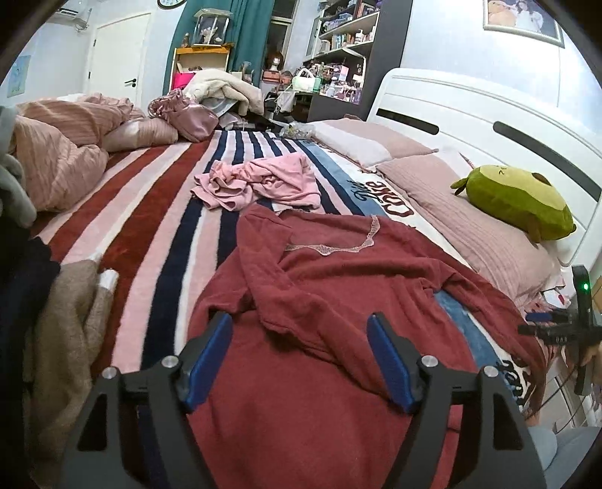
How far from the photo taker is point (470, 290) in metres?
0.301

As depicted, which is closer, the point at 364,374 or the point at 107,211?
the point at 364,374

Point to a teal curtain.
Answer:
(245,34)

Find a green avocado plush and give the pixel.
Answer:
(517, 201)

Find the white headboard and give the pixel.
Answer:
[489,127]

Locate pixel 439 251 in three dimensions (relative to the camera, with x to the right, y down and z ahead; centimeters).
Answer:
(25.6, -0.7, 37.1)

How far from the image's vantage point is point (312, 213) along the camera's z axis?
0.422 metres

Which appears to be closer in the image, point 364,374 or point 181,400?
point 181,400

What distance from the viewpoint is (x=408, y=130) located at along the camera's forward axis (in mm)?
1004

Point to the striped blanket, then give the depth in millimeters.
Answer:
(158, 210), 358 millimeters

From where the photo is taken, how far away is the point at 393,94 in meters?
1.069

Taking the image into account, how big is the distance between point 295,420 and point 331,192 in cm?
51.7

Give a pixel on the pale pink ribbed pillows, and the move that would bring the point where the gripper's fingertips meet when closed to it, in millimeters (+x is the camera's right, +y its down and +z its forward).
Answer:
(474,222), offset (412, -114, 300)

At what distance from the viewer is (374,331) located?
103mm

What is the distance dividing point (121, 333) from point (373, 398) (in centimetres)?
24.4

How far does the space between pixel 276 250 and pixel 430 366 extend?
24.1 centimetres

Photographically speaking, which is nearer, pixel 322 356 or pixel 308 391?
pixel 308 391

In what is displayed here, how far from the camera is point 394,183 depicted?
2.265ft

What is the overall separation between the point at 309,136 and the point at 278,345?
3.621 feet

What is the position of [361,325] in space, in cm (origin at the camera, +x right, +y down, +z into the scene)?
(6.6, 7.4, 23.4)

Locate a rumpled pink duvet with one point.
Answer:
(56, 150)

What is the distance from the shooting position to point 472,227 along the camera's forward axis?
422 millimetres

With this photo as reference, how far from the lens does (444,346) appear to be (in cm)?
22.6
